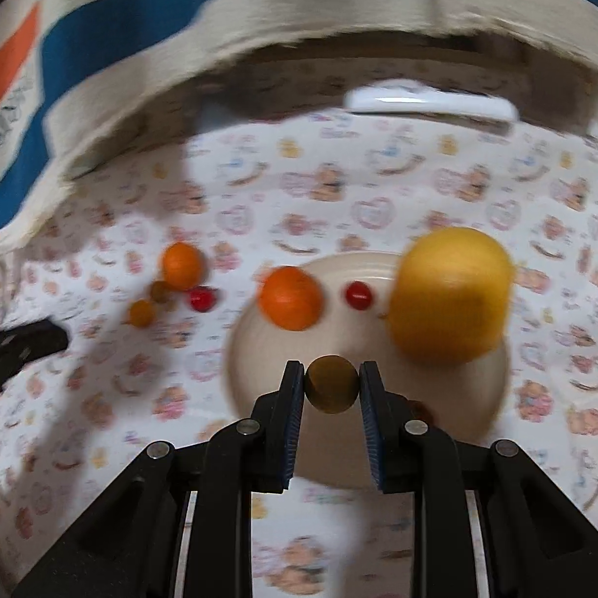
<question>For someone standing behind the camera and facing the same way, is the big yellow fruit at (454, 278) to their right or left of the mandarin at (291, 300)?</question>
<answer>right</answer>
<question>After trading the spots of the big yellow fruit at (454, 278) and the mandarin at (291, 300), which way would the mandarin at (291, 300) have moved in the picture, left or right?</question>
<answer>right</answer>
